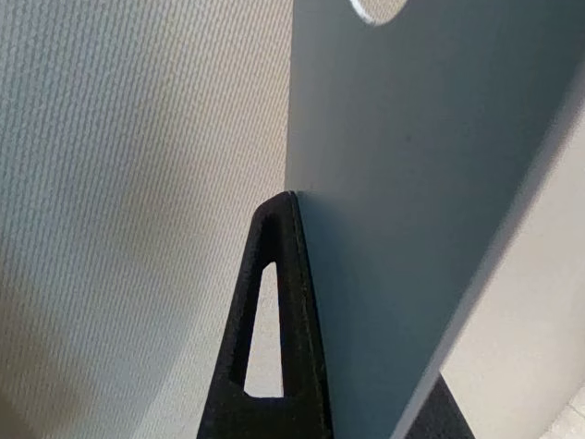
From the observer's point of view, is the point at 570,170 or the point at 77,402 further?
the point at 570,170

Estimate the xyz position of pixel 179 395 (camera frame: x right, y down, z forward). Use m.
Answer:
(-0.057, 0.089, 0.299)

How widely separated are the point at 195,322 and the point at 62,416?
2.78 inches

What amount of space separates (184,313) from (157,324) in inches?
0.55

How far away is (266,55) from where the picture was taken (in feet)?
0.753

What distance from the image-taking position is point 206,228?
253mm

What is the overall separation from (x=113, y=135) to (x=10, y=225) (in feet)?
0.144

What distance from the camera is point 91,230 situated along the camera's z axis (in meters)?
0.209

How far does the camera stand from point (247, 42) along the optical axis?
22.1cm

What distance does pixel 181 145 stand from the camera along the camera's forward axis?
0.724 ft

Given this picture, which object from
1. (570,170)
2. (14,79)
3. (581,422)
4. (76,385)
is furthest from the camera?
(581,422)

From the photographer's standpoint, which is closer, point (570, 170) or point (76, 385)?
point (76, 385)

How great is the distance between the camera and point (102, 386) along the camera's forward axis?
10.05 inches

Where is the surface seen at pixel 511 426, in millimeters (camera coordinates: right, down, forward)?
(299, 285, 838)

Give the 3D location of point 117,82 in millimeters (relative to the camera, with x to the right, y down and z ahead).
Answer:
(-55, -43, 189)

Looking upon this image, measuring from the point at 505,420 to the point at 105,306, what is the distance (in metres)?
0.703

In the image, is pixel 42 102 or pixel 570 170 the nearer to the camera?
pixel 42 102

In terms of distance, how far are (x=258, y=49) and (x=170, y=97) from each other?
4.1 cm

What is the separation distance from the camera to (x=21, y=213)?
186 mm

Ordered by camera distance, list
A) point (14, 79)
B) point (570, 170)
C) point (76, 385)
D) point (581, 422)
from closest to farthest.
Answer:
1. point (14, 79)
2. point (76, 385)
3. point (570, 170)
4. point (581, 422)

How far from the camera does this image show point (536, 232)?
518mm

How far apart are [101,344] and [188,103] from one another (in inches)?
4.15

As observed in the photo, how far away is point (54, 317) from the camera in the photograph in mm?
217
